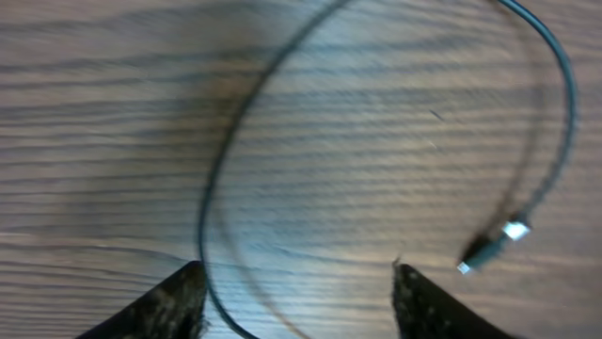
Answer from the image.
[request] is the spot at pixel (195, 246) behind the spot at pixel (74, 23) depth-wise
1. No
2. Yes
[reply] 2
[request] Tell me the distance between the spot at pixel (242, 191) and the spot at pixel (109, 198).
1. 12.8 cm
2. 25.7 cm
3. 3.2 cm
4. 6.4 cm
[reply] 4
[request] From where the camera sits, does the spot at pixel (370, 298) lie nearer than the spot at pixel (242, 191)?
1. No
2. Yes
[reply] 1
